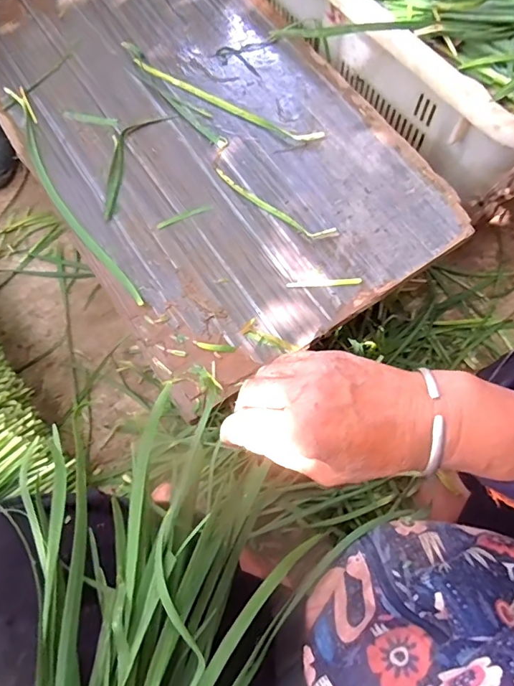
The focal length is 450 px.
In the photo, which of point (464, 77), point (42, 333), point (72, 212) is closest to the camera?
point (464, 77)

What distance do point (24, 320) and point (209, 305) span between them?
0.503m

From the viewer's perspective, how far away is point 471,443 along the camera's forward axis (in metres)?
0.259

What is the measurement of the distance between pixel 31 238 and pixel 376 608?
0.858 m

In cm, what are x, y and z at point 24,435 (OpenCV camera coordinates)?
(-31.8, 12.7, 62.5)

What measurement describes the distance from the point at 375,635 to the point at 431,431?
0.553 ft

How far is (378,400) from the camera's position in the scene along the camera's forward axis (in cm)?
26.0

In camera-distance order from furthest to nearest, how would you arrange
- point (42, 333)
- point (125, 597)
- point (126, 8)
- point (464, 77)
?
point (42, 333), point (126, 8), point (464, 77), point (125, 597)

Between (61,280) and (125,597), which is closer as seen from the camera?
(125,597)

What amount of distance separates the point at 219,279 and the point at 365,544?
0.314m

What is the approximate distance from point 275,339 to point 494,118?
0.333 m

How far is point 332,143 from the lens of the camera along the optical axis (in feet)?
1.887

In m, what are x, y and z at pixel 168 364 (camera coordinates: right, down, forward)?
(-0.096, 0.023, 0.493)

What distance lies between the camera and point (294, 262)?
52.8 cm

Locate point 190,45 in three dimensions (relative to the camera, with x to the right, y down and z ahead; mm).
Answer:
(-94, -422, 642)

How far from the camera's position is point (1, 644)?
278 millimetres

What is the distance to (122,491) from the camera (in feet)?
2.351

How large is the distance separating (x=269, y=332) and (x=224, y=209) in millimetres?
170

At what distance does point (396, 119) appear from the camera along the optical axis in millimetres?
629

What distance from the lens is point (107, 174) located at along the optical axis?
0.578m

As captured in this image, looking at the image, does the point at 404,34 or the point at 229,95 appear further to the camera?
the point at 229,95

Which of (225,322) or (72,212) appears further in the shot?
(72,212)

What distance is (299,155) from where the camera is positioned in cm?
57.2
